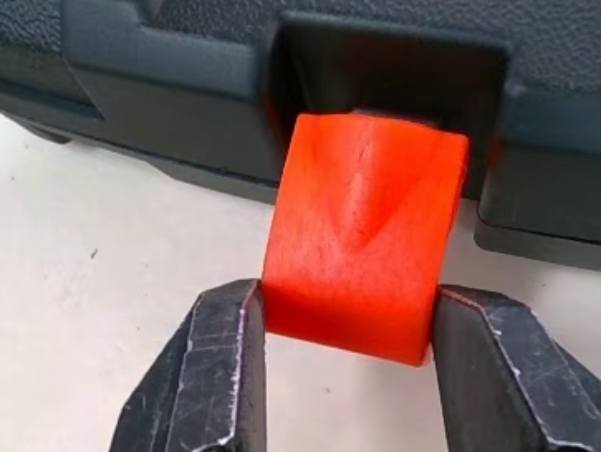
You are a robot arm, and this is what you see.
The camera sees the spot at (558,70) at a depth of 9.0 cm.
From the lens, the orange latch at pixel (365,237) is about 9.7 cm away.
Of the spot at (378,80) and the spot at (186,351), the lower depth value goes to the spot at (186,351).
